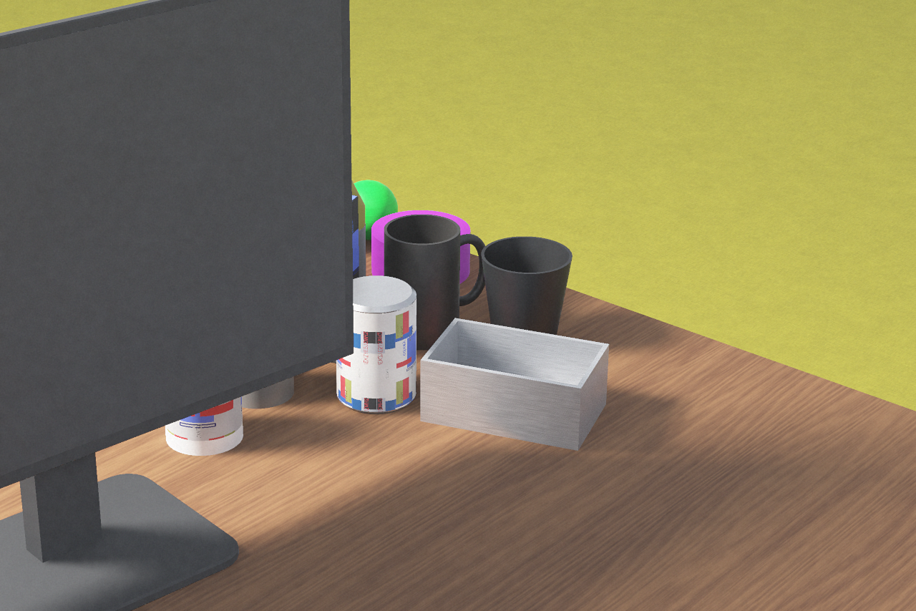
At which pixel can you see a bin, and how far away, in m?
(511,393), 1.712 m

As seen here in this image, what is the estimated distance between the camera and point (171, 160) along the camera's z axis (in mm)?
1463

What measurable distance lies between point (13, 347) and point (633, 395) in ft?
2.062

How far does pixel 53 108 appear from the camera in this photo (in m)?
1.376

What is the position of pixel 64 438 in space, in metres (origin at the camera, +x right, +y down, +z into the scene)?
(-0.303, 0.103, 1.484)

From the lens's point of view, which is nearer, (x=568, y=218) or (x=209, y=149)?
(x=209, y=149)

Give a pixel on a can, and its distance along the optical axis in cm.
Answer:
[380,348], 173.4 cm

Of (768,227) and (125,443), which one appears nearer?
(125,443)

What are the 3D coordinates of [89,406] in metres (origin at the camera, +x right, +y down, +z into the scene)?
(-0.285, 0.078, 1.490)

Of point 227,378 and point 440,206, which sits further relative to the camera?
point 440,206

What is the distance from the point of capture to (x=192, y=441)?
1.691m

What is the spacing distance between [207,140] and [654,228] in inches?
121.01

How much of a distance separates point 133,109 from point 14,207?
0.116 m

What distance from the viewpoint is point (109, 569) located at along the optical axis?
1517mm

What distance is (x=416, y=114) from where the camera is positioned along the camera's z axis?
5149mm

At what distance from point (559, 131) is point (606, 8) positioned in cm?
110.4

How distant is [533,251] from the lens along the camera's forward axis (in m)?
1.907

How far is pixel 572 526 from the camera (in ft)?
5.251

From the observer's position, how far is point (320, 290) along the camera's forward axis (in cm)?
161.4
